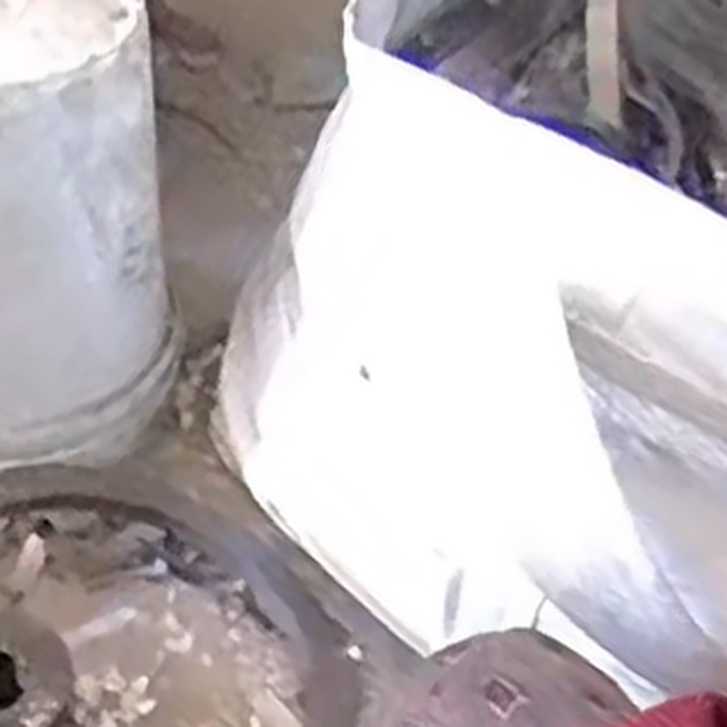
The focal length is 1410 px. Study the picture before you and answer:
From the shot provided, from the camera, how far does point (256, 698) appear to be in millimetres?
1054

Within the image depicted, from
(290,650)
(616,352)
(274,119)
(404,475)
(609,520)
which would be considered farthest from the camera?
(274,119)

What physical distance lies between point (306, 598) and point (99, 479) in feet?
0.613

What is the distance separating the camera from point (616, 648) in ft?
2.329

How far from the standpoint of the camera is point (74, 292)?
1105mm

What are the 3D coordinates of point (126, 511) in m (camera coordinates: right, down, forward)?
(-0.189, 0.118, 1.116)

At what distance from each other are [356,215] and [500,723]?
493 mm

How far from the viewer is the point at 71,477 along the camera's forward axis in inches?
42.61

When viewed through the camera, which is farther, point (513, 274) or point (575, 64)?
point (575, 64)

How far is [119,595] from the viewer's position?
3.670 feet

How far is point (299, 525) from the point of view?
112.5cm

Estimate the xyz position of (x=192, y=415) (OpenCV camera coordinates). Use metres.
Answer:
(-0.159, 0.049, 1.304)

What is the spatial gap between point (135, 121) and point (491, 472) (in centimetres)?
39.0

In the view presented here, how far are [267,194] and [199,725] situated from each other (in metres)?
0.675

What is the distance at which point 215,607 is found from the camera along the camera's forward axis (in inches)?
43.64

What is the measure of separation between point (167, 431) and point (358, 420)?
0.971ft

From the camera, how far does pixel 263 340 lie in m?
1.179

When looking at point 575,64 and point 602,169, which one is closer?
point 602,169

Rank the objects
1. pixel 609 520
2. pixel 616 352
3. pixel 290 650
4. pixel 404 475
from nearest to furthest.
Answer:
pixel 609 520 → pixel 616 352 → pixel 404 475 → pixel 290 650

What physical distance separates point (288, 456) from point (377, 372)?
174mm

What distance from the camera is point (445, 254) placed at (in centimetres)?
87.8

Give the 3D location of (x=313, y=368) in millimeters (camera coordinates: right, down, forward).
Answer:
(-38, 4, 1080)

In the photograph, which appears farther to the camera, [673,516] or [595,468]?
[673,516]
